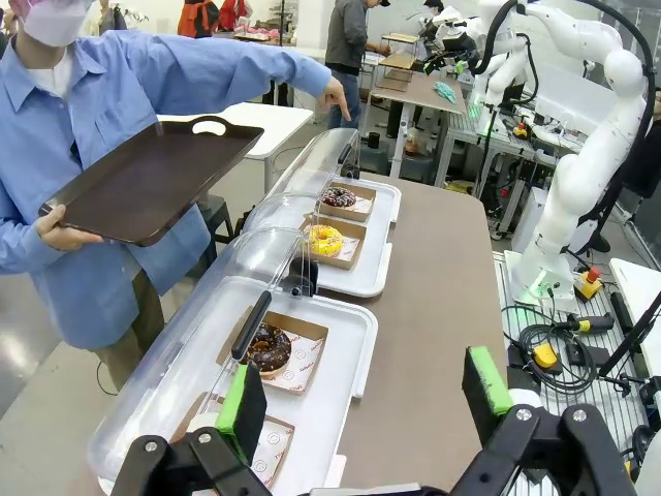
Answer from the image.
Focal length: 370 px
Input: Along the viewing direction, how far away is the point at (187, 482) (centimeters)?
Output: 8.9
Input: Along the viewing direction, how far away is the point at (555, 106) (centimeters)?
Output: 239.5
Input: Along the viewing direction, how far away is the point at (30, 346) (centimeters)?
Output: 139.7
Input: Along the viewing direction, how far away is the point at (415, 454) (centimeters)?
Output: 47.2
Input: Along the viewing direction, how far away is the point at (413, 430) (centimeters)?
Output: 50.2
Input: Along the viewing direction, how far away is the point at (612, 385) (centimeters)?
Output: 73.4
